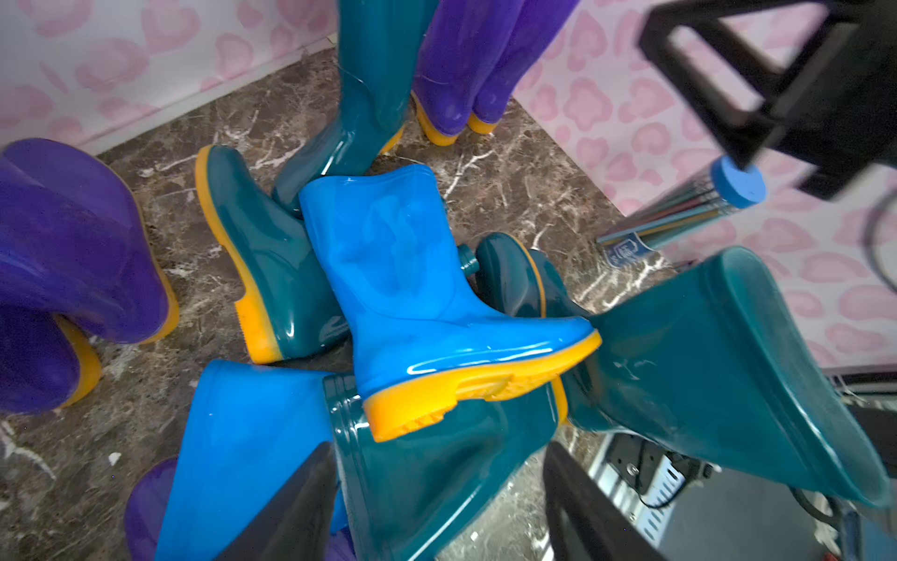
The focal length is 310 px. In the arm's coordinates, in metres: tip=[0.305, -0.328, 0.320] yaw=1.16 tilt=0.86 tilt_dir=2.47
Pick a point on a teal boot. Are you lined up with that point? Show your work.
Teal boot: pixel (702, 375)
Spot straight below the gripper: (379, 425)
Offset right in the picture ≈ 0.234 m
Offset up in the picture ≈ 0.033 m
Picture right, in the arm's axes = (cos(yaw), sin(yaw)) = (cos(1.16), sin(1.16)) = (0.399, 0.917)
Picture up, in the arm's axes = (-sin(yaw), cos(yaw)) = (-0.917, 0.399)
Move = offset right × picture right + offset up × picture up = 0.234 × (0.399, 0.917) + 0.033 × (-0.917, 0.399) = (0.063, 0.228) m
Goal = tip + move = (0.305, -0.328) + (0.063, 0.228) = (0.368, -0.100) m
Distance to move = √(0.063² + 0.228²) = 0.237 m
Lined up (within 0.02 m)? 0.237 ≥ 0.02, so no
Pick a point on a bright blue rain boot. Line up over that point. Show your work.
Bright blue rain boot: pixel (440, 351)
Spot straight below the gripper: (379, 425)
Offset right in the picture ≈ 0.045 m
Offset up in the picture ≈ 0.052 m
Picture right, in the arm's axes = (cos(yaw), sin(yaw)) = (cos(1.16), sin(1.16)) = (0.399, 0.917)
Picture up, in the arm's axes = (-sin(yaw), cos(yaw)) = (-0.917, 0.399)
Move = offset right × picture right + offset up × picture up = 0.045 × (0.399, 0.917) + 0.052 × (-0.917, 0.399) = (-0.030, 0.062) m
Goal = tip + move = (0.305, -0.328) + (-0.030, 0.062) = (0.275, -0.266) m
Distance to move = √((-0.030)² + 0.062²) = 0.069 m
Lined up to begin with (within 0.02 m)? 0.069 ≥ 0.02, so no
